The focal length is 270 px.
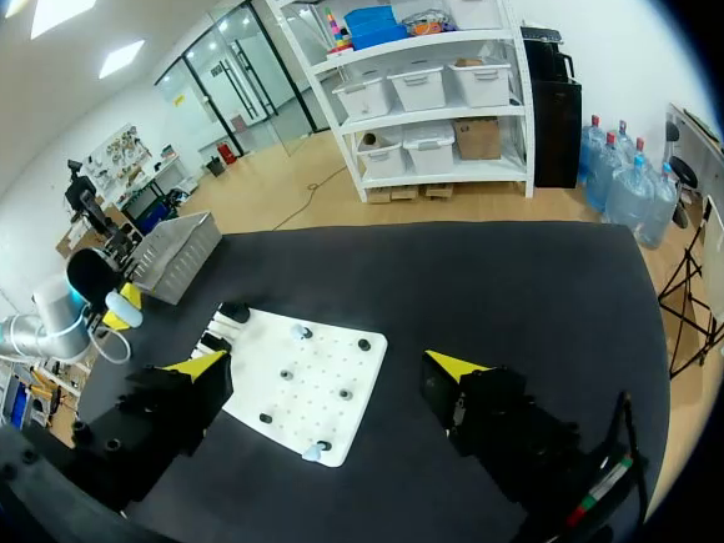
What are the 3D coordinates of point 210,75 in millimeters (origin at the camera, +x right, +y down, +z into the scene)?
(-2311, -3122, 2787)

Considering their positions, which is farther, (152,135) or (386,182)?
(152,135)

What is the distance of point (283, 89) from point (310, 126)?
70.6cm

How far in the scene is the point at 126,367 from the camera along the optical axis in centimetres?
38.8

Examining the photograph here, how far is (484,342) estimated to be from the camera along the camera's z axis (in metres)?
0.256

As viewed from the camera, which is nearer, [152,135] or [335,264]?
[335,264]

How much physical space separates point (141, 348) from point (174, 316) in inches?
4.82

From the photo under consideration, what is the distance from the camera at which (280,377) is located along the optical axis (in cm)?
29.5

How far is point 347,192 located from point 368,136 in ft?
2.239

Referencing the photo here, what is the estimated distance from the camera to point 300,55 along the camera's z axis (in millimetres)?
1067

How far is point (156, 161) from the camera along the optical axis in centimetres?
314.5

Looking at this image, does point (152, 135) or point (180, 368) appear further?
point (152, 135)

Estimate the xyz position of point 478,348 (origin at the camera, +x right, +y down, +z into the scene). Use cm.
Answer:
(12.5, 8.2, 25.4)

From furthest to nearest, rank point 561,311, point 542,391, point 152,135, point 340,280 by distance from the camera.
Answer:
1. point 152,135
2. point 340,280
3. point 561,311
4. point 542,391

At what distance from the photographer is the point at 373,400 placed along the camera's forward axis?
25.3cm

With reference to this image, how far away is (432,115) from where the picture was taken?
117.7 cm

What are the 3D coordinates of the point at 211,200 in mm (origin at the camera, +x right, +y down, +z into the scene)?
(-2006, -959, 3049)

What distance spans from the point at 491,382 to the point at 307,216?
2.020 m

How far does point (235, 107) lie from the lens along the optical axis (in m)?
3.258

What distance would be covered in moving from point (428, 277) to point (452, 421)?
26.7 centimetres

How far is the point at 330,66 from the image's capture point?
43.39 inches

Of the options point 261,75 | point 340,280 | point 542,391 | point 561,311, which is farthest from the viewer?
point 261,75

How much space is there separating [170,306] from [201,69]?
4.491 meters
